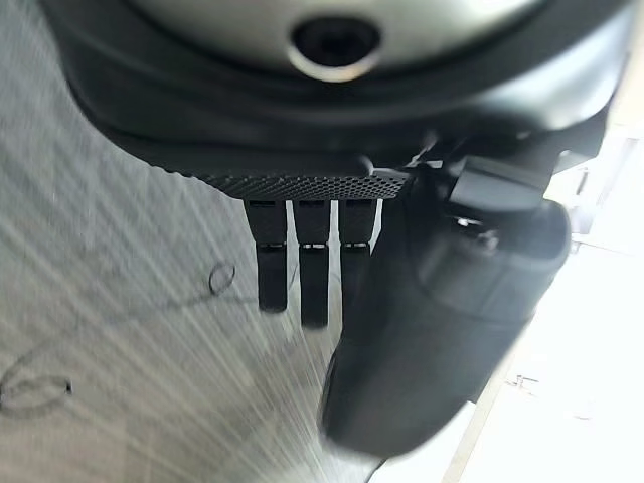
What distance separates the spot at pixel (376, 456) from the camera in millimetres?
87
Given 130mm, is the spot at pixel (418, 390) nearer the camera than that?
yes
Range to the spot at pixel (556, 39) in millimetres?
38
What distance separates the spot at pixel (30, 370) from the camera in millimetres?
580
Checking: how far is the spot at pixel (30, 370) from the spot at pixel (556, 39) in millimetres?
861
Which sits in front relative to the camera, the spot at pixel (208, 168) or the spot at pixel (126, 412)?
spot at pixel (208, 168)
